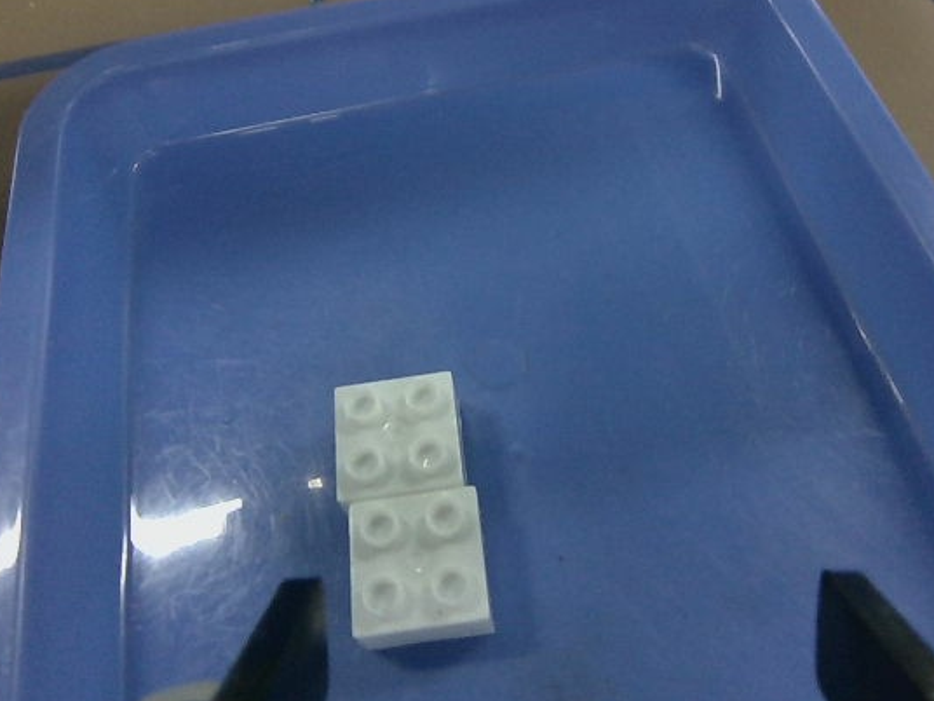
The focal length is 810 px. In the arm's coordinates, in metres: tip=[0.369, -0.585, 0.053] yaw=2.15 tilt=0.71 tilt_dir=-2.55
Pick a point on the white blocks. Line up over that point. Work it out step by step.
White blocks: at (403, 508)
Spot straight below the gripper: (560, 646)
Offset right in the picture ~ -0.037 m
Offset up in the picture ~ 0.029 m
Picture right, in the arm's axes = (cos(yaw), sin(yaw)) = (cos(2.15), sin(2.15)) = (-0.547, 0.837)
Picture up, in the arm's axes = (-sin(yaw), cos(yaw)) = (-0.837, -0.547)
Move = offset right * picture right + offset up * picture up = -0.037 * (-0.547, 0.837) + 0.029 * (-0.837, -0.547) = (-0.004, -0.047) m
New position = tip + move = (0.369, -0.585) + (-0.004, -0.047) = (0.365, -0.632) m
Distance to move = sqrt((-0.004)**2 + (-0.047)**2) = 0.047 m
Lined up to begin with (within 0.02 m)? 0.047 >= 0.02, so no
